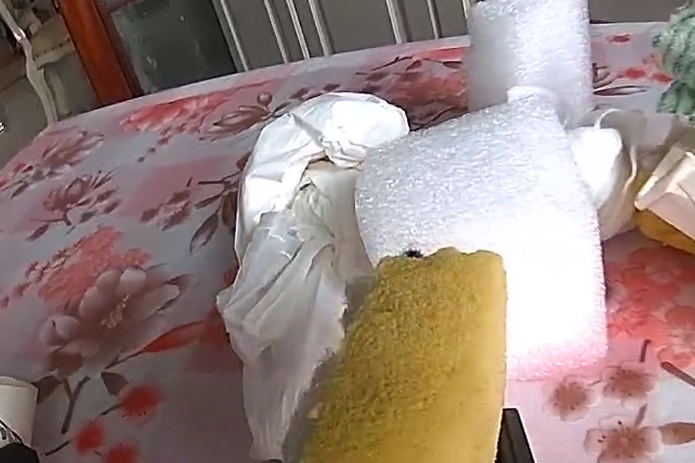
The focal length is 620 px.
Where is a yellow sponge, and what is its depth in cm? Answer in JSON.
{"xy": [400, 450], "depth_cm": 8.7}
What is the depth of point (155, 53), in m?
1.440
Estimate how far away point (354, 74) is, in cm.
41.3
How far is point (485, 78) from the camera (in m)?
0.241
